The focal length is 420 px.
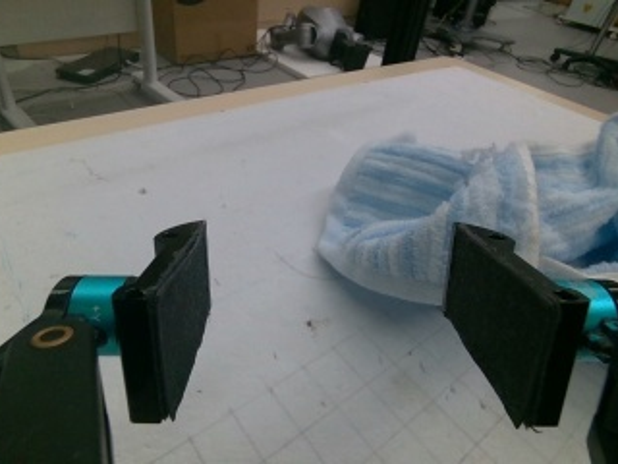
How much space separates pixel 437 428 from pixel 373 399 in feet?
0.096

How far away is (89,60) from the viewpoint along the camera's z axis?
6.567ft

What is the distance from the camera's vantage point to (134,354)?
0.227ft

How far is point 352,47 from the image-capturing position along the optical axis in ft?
7.647

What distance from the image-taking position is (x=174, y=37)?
85.25 inches

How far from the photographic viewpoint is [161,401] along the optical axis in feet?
0.234

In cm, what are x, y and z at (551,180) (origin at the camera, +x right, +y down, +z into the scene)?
(13.7, -2.9, 24.3)

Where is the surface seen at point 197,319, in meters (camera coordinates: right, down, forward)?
(-0.024, 0.019, 0.089)

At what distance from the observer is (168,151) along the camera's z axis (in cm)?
33.4

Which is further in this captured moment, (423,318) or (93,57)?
(93,57)

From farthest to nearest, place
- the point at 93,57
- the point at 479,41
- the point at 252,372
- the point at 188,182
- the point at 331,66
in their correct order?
the point at 479,41 → the point at 331,66 → the point at 93,57 → the point at 188,182 → the point at 252,372

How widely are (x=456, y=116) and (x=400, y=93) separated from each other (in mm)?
74

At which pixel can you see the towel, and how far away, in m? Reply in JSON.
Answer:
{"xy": [555, 194], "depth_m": 0.230}

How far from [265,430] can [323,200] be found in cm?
17.5

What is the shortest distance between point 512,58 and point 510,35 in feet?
1.776

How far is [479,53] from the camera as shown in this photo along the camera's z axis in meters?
3.194

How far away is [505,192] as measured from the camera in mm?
209
